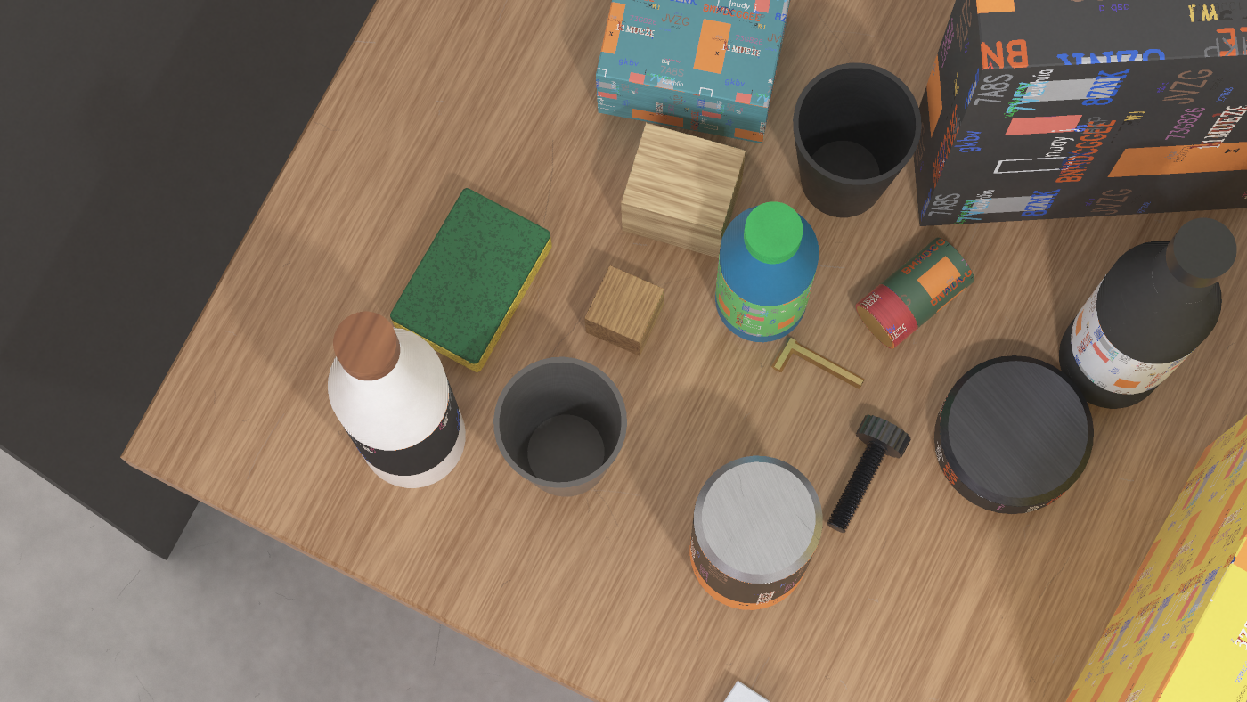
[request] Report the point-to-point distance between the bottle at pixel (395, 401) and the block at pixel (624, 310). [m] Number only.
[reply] 0.19
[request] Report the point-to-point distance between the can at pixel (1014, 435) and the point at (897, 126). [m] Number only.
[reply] 0.18
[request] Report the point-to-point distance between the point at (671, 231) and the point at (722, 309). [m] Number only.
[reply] 0.05
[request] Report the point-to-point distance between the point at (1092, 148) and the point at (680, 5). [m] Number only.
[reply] 0.25
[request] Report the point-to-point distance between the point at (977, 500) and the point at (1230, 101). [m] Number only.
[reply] 0.27
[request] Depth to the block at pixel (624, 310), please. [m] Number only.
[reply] 1.31
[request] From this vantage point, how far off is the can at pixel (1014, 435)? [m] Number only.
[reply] 1.29
